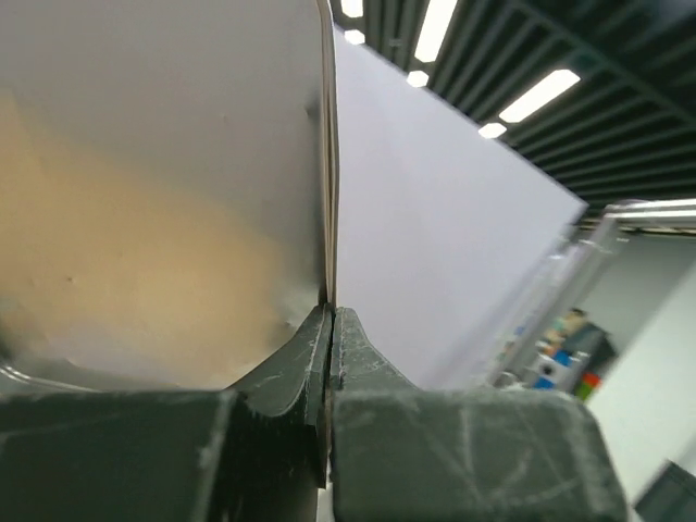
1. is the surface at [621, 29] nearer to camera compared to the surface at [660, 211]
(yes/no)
no
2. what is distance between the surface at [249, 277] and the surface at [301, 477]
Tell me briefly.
Best guess: 0.122 meters.
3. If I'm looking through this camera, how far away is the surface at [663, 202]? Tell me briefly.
Its depth is about 0.687 meters.
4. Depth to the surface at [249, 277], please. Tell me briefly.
It's 0.177 meters away.
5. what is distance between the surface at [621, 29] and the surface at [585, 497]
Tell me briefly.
3.080 meters or so.
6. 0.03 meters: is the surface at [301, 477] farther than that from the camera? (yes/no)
yes
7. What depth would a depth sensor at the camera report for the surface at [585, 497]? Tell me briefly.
Looks like 0.029 meters.
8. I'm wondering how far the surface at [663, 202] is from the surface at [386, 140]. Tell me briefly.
The distance is about 0.493 meters.
